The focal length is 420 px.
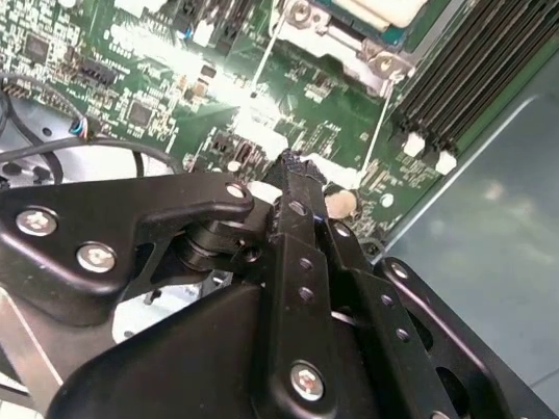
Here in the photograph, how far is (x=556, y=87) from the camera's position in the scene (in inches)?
7.43

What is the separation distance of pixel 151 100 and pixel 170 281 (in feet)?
0.468

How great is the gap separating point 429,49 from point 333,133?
0.061 m

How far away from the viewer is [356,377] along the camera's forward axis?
0.256 feet

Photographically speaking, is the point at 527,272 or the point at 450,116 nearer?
the point at 450,116

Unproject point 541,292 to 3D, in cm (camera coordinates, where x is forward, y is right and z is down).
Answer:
(27.1, 16.9, 5.4)

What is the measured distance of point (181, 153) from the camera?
0.764 feet

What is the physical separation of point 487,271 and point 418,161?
0.296ft

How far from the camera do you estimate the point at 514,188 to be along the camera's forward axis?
0.713ft

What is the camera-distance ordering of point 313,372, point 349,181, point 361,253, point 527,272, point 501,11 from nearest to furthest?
point 313,372 → point 361,253 → point 501,11 → point 349,181 → point 527,272

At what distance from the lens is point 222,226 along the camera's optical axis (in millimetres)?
107

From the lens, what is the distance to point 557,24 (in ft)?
0.614

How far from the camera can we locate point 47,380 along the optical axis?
60mm

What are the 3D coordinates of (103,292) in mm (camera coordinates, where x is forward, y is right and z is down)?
(65, -28, 13)

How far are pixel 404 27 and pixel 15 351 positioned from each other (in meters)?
0.186

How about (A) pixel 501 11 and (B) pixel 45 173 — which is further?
(B) pixel 45 173

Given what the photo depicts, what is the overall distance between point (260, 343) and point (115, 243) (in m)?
0.031

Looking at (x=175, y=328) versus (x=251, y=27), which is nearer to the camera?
(x=175, y=328)

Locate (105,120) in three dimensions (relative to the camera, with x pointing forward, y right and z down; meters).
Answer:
(0.222, -0.096, -0.049)

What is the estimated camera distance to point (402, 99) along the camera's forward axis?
21.1 cm

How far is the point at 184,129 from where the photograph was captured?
0.224 metres

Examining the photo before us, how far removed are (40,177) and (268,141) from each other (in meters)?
0.156

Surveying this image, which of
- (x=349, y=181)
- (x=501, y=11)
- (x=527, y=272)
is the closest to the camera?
(x=501, y=11)
